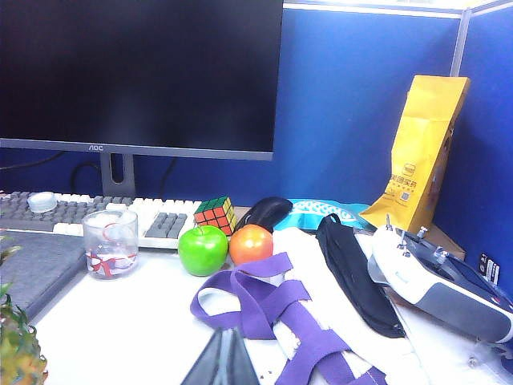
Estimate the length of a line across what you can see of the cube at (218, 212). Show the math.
True size: about 7.5 cm
Opposite edges: (199, 206), (236, 219)
Size in pixels = sqrt((236 - 199)^2 + (219 - 206)^2) = 39 px
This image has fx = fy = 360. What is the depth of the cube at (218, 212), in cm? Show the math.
Distance from the camera = focal length * true size / size in pixels = 360 * 7.5 / 39 = 69.2 cm
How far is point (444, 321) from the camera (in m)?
0.407
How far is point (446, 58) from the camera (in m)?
0.728
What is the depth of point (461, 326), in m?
0.398
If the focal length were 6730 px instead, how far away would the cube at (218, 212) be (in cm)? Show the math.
Distance from the camera = focal length * true size / size in pixels = 6730 * 7.5 / 39 = 1294.2 cm
